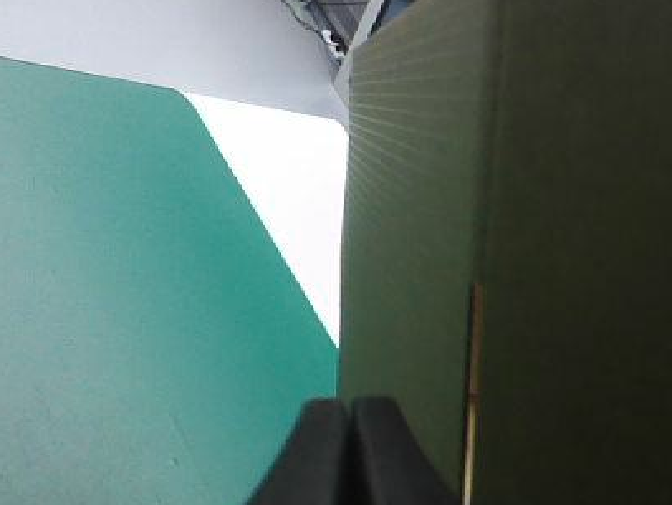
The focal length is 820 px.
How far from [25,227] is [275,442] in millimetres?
272

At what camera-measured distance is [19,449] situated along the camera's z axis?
0.50 meters

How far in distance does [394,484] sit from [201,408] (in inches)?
23.13

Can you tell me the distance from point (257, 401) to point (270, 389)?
0.093 ft

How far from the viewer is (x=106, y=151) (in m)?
0.76

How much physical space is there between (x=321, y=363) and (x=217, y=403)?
19.0cm

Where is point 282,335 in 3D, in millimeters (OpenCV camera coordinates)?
(-54, 83, 819)

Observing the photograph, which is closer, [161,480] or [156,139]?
[161,480]

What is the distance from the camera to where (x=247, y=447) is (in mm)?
676

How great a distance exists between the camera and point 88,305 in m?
0.62

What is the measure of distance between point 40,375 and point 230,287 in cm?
26.8

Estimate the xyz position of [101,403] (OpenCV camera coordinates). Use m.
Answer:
(-0.163, 0.105, 0.576)

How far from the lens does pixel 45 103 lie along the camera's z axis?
28.56 inches

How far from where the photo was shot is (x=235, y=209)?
35.06 inches

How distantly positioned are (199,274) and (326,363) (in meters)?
0.18

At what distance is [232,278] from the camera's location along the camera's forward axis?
804 mm

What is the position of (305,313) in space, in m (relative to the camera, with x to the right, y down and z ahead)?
(-0.033, 0.066, 0.880)

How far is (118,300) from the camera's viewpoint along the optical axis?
0.65 meters

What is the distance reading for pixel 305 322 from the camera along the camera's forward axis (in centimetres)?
87.0
